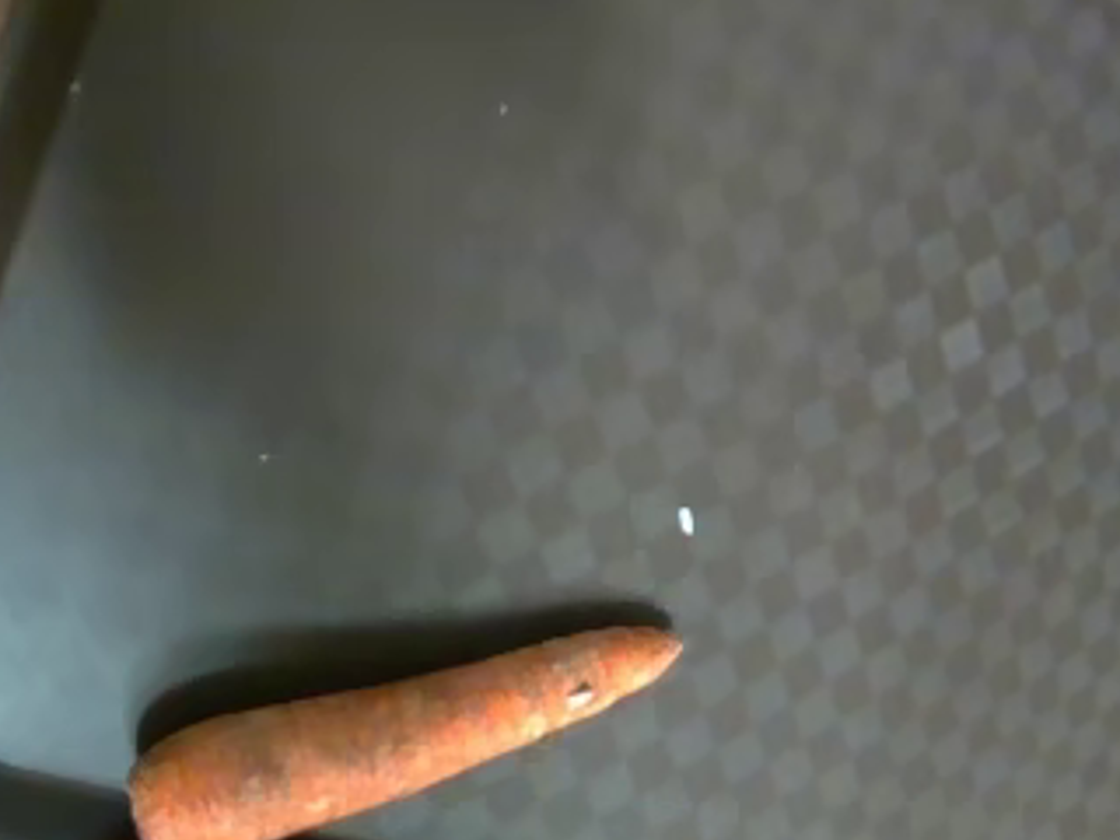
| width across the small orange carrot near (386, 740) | 1 in |
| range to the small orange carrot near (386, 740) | 10 in |
